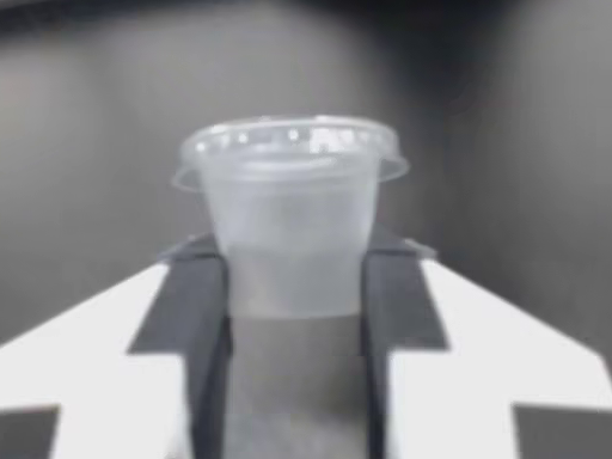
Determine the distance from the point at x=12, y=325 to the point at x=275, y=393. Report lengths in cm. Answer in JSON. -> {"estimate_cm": 11.1}
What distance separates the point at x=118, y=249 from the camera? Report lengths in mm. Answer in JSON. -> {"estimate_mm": 304}
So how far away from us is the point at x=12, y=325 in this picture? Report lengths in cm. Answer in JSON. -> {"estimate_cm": 28.2}
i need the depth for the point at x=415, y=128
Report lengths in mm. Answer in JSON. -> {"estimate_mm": 331}
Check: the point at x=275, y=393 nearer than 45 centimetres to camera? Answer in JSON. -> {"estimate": true}
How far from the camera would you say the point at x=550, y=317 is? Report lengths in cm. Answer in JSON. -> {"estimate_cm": 24.0}
